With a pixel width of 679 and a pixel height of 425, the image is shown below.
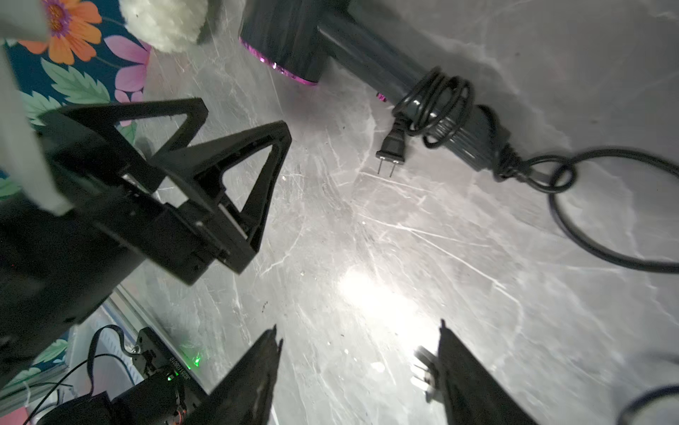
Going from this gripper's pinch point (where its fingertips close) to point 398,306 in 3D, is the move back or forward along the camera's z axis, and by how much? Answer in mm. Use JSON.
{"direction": "forward", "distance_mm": 133}

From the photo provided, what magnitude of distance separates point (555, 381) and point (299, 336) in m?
0.237

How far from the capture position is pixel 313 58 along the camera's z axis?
0.193 meters

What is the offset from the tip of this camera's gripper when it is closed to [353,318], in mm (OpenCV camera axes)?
(3, 57, 152)

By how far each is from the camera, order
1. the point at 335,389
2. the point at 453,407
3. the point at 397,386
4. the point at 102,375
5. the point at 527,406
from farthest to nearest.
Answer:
the point at 102,375, the point at 335,389, the point at 397,386, the point at 527,406, the point at 453,407

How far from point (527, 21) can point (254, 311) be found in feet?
1.244

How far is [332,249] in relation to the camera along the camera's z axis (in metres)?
0.253

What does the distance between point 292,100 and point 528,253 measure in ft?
0.849

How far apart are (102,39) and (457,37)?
0.513 meters

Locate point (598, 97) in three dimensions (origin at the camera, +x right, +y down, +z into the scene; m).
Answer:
(0.172, -0.071, 0.164)

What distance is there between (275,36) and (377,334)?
10.31 inches

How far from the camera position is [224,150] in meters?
0.128

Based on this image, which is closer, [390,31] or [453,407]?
[453,407]

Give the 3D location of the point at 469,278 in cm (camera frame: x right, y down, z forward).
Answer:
(10.1, 5.7, 20.3)

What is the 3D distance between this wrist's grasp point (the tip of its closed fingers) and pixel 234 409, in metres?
0.045

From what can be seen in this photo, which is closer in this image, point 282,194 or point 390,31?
point 390,31

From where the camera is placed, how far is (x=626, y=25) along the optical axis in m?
0.157

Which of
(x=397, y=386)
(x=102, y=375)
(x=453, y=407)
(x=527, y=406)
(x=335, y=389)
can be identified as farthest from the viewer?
(x=102, y=375)

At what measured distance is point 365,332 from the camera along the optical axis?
243mm

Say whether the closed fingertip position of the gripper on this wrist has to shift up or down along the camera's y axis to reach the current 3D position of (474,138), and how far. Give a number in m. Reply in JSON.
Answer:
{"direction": "up", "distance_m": 0.094}

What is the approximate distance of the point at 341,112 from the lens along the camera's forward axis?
240mm

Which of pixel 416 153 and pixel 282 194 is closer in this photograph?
pixel 416 153

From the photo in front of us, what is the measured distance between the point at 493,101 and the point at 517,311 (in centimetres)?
15.8

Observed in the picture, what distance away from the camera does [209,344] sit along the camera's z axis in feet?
1.115

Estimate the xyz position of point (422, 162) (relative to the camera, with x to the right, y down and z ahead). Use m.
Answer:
(0.064, -0.037, 0.212)

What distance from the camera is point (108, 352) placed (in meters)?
0.448

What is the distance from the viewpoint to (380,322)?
23.6cm
